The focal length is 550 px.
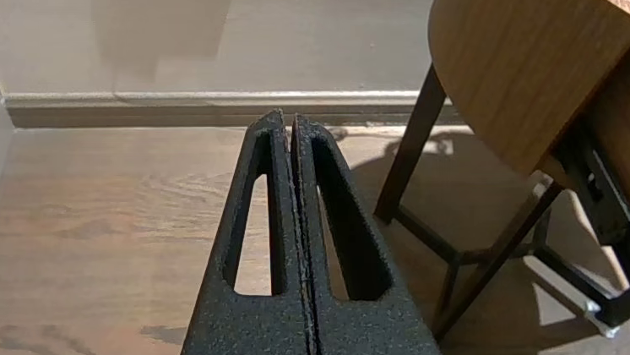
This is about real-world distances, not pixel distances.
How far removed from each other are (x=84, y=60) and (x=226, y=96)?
0.749 ft

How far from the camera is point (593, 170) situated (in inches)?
13.70

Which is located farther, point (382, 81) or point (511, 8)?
point (382, 81)

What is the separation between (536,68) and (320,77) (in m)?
0.531

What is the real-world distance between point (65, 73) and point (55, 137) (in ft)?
0.399

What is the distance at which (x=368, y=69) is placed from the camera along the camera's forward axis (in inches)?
34.13

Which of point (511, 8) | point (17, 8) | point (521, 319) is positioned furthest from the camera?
point (521, 319)

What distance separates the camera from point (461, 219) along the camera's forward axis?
2.941 feet

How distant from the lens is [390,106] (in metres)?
0.930

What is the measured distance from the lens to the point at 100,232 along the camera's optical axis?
773 mm

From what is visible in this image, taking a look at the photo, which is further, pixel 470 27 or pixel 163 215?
pixel 163 215

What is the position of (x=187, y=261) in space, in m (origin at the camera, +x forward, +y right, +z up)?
(0.767, -0.181, -0.118)

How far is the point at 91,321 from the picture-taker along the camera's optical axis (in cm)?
69.7

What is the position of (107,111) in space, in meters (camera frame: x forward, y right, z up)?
(0.856, -0.338, 0.108)

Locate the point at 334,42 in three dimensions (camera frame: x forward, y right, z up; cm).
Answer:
(80.8, 2.7, 19.8)

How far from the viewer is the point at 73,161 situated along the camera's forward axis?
2.732ft

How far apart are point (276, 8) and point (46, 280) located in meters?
0.488

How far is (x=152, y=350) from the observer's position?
685 mm

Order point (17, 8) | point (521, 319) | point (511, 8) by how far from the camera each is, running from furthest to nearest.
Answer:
point (521, 319) > point (17, 8) > point (511, 8)

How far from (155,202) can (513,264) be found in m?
0.541

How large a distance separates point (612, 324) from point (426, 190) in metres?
0.305

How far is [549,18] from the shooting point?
336 millimetres

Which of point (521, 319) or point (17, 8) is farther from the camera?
point (521, 319)
